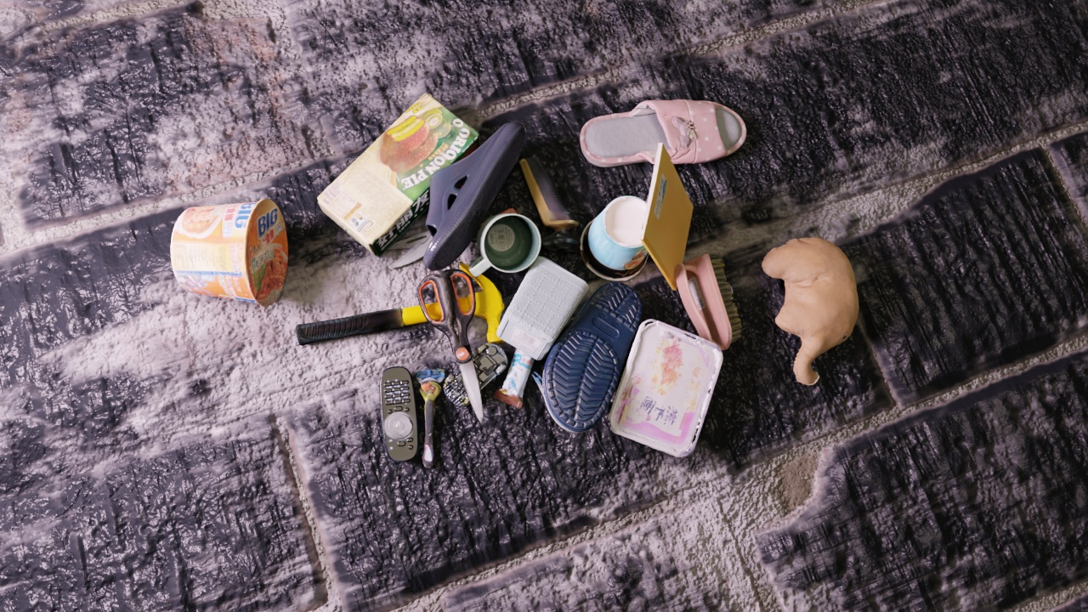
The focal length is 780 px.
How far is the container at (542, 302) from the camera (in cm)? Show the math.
Edge pixels: (566, 270), (515, 348)
Physical span ≈ 13.5 cm
Span in pixels = √((566 − 515)² + (348 − 270)²) = 93 px
Depth = focal length × physical span / span in pixels = 780 × 13.5 / 93 = 113.2 cm
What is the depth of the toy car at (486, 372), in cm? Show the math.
Edge pixels: (448, 399), (502, 348)
Physical span ≈ 10.9 cm
Span in pixels = √((502 − 448)² + (399 − 348)²) = 74 px
Depth = focal length × physical span / span in pixels = 780 × 10.9 / 74 = 114.9 cm
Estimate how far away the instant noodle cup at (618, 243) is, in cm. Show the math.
Edge pixels: (619, 196), (619, 280)
Physical span ≈ 12.6 cm
Span in pixels = 280 − 196 = 84 px
Depth = focal length × physical span / span in pixels = 780 × 12.6 / 84 = 117.0 cm
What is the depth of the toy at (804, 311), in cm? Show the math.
Edge pixels: (784, 243), (817, 381)
Physical span ≈ 21.7 cm
Span in pixels = √((817 − 784)² + (381 − 243)²) = 142 px
Depth = focal length × physical span / span in pixels = 780 × 21.7 / 142 = 119.2 cm
